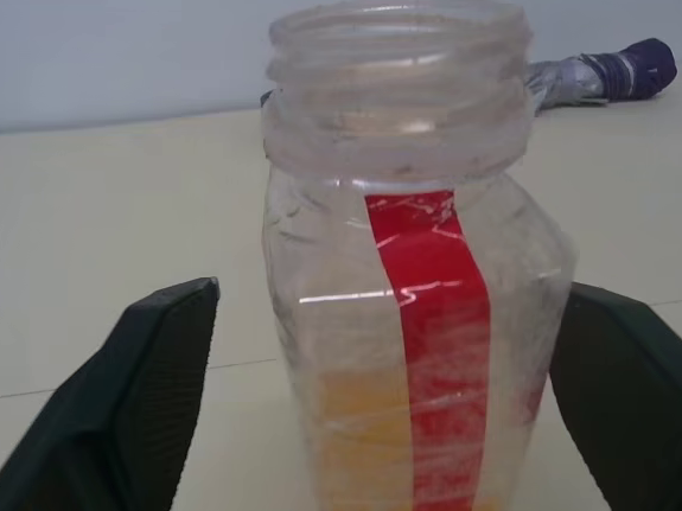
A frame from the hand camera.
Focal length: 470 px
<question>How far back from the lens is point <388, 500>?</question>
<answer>Around 0.082 m.</answer>
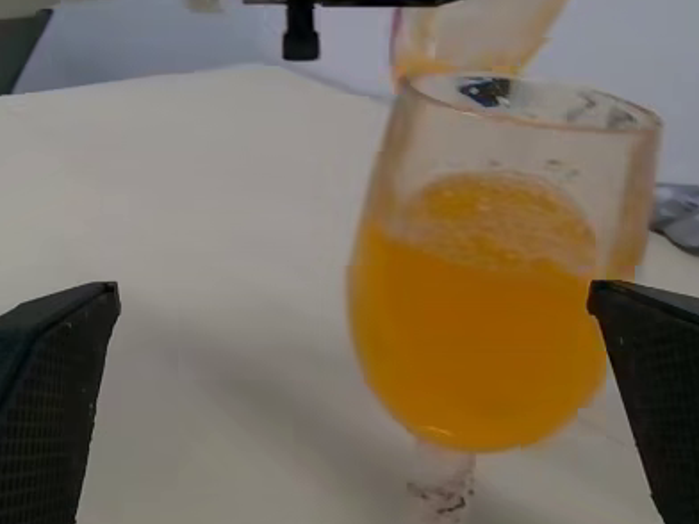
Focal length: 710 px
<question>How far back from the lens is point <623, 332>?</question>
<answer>Around 0.100 m.</answer>
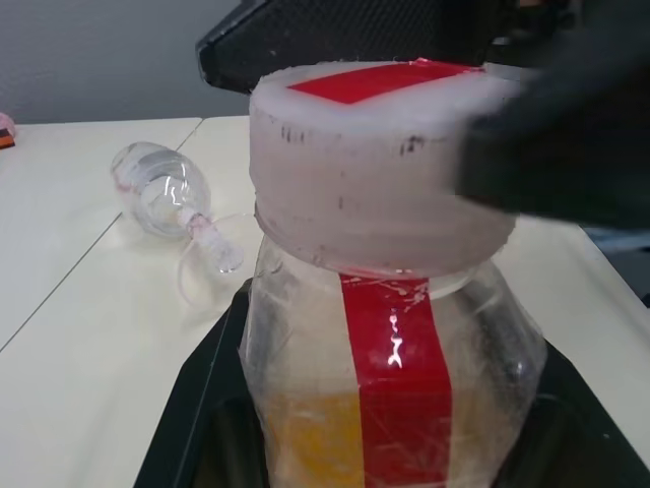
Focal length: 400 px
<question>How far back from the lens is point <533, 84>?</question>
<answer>Around 0.052 m.</answer>
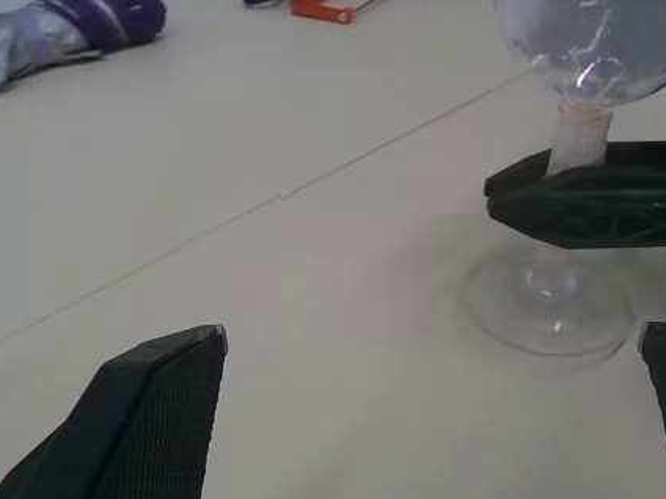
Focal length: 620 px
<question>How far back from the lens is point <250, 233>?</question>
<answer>Around 0.302 m.</answer>
